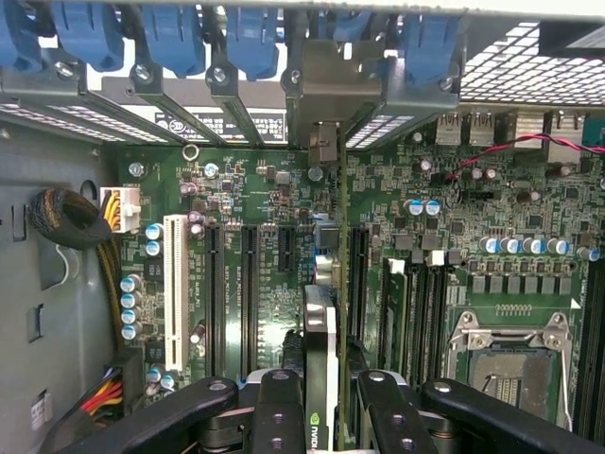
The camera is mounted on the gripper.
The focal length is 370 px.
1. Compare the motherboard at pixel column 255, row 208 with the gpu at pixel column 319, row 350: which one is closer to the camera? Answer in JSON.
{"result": "gpu"}
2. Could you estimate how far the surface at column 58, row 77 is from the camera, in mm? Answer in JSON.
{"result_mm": 98}
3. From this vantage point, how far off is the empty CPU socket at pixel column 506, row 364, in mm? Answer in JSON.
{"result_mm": 222}
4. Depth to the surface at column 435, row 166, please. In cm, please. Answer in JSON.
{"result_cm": 21.0}
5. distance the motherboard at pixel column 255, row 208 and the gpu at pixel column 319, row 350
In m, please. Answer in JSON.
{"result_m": 0.104}
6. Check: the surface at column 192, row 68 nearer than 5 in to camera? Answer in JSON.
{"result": true}
